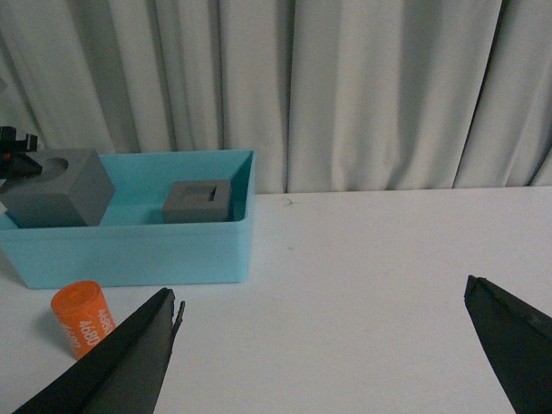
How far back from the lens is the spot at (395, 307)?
44.5 cm
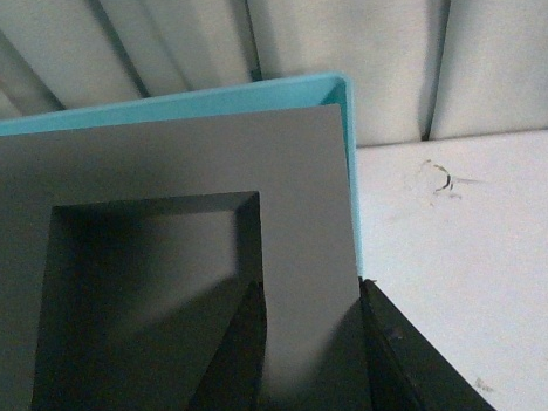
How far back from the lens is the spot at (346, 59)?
29.3 cm
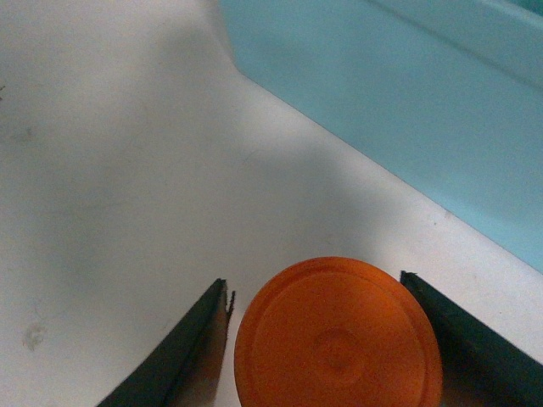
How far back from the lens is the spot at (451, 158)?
13.8 cm
